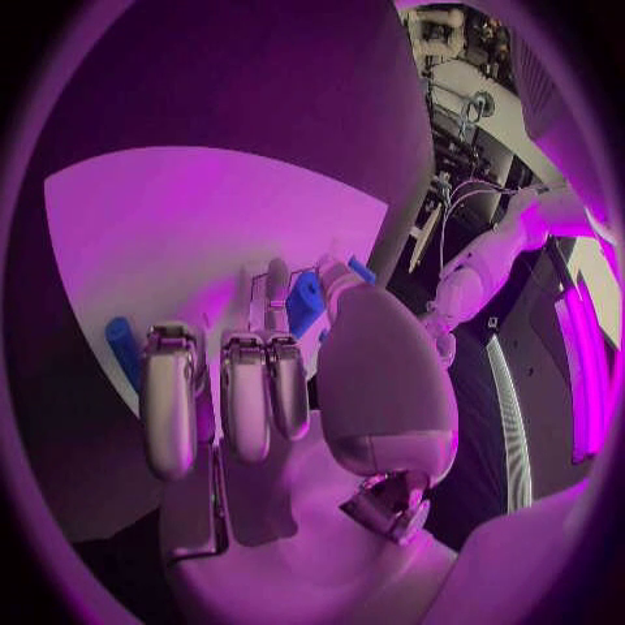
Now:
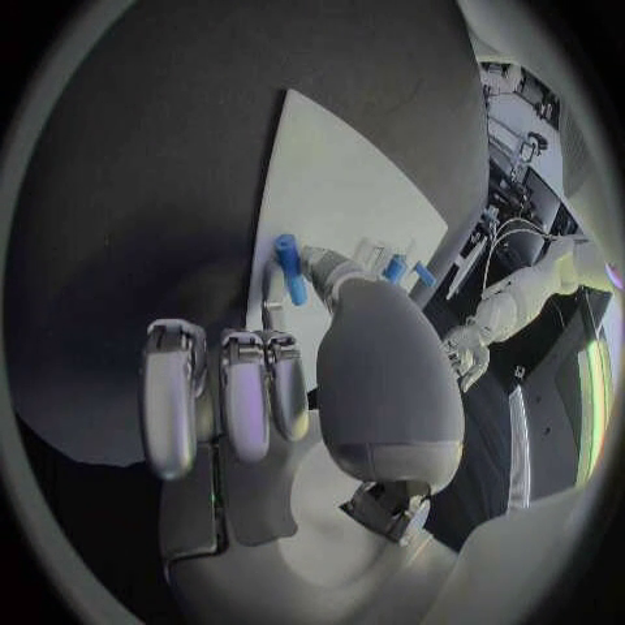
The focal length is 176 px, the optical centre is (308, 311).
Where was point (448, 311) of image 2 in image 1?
[414, 283]
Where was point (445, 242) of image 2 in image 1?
[391, 224]
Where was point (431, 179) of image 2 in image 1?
[344, 156]
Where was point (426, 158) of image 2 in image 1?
[325, 130]
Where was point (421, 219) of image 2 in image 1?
[341, 212]
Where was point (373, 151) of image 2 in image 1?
[205, 159]
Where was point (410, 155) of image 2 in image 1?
[290, 134]
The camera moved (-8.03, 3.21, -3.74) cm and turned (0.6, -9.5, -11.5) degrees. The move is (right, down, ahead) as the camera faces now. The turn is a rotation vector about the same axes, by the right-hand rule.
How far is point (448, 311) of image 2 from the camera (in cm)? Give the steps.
In image 1: (414, 283)
Lens distortion: too large to triangulate
Estimated depth ≈ 174.9 cm
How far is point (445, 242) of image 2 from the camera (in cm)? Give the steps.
In image 1: (391, 224)
Lens distortion: too large to triangulate
Estimated depth ≈ 35.0 cm
